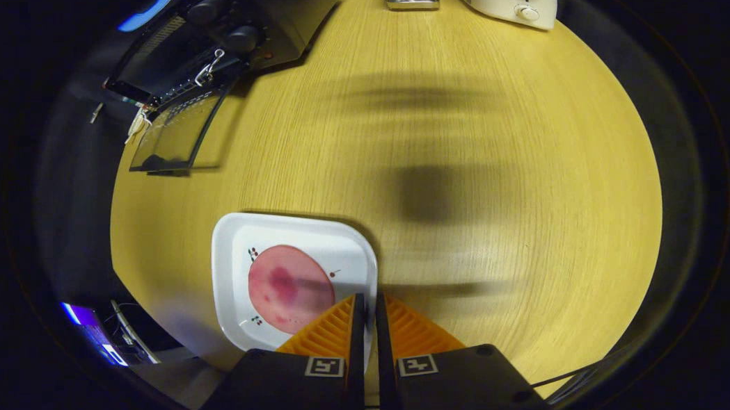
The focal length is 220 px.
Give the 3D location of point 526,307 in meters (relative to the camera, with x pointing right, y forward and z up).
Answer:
(0.123, 0.119, -0.092)

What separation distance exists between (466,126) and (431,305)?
154 millimetres

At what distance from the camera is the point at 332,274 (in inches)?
5.91

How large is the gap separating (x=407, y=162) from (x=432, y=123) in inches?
1.68

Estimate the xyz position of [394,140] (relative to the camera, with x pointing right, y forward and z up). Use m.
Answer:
(0.022, 0.161, 0.055)

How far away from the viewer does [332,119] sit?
176 millimetres

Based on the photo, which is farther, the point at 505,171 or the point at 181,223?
the point at 181,223

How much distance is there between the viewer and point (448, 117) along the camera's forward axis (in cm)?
15.3

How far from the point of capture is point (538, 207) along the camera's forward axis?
0.420 feet

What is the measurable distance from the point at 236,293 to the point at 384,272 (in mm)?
141

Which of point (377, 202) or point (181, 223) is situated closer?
point (377, 202)

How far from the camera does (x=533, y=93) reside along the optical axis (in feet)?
0.438

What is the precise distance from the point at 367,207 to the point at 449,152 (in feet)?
0.248

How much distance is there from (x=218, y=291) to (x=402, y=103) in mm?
249

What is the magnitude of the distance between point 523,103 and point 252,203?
265mm

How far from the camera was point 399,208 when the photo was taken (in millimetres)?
153

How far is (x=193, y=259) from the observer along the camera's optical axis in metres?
0.209

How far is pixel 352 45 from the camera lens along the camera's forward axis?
0.183 m

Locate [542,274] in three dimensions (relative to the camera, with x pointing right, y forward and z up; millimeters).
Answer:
(133, 120, -62)

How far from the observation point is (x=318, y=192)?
170 mm
